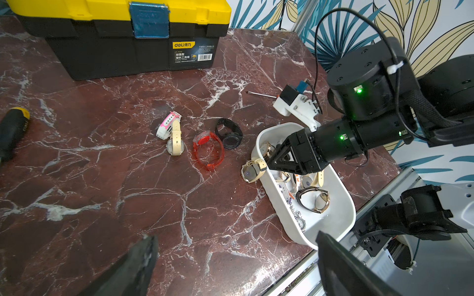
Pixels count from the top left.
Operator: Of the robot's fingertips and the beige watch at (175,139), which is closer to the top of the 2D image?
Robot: The beige watch at (175,139)
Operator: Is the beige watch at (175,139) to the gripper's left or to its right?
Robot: Left
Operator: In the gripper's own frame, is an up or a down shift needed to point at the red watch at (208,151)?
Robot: Down
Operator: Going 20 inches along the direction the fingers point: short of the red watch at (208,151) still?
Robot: Nope
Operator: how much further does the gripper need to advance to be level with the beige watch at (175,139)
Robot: 8.2 inches
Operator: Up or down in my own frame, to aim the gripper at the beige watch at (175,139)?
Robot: Down
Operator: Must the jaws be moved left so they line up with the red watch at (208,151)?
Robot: Yep
